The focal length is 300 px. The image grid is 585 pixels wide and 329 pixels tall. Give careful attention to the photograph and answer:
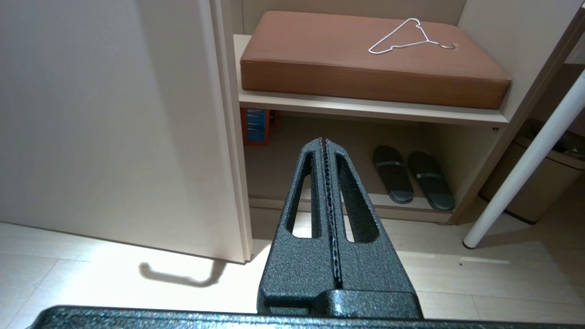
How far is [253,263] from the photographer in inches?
34.87

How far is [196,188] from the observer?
0.691 m

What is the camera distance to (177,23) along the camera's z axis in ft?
1.471

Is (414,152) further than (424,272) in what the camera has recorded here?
Yes

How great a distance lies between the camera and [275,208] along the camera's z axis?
103.0 centimetres

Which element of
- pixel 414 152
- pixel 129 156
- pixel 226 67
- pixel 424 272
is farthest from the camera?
pixel 414 152

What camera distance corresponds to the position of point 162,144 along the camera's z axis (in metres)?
0.618

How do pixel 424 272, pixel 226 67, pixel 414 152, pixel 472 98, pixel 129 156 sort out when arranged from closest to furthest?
1. pixel 226 67
2. pixel 129 156
3. pixel 472 98
4. pixel 424 272
5. pixel 414 152

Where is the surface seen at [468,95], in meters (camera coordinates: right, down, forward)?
(0.452, -0.175, 0.754)

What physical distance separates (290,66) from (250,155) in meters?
0.480

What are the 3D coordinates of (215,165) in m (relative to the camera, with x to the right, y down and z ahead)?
(-0.164, 0.005, 0.631)

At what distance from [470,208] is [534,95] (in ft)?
1.492

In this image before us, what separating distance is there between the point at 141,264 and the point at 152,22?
0.704 meters

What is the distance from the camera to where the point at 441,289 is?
2.770ft

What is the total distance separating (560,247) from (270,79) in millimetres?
1075

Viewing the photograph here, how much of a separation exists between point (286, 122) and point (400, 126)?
504 millimetres

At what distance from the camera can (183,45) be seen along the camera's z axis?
47.0 centimetres

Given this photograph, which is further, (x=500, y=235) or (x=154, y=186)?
(x=500, y=235)

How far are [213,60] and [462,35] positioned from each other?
0.852m

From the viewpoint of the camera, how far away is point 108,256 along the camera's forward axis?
2.903 ft

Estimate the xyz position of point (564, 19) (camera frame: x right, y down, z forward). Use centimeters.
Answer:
(55.5, -29.3, 60.0)

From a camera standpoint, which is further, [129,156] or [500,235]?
[500,235]

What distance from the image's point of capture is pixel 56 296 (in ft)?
2.612
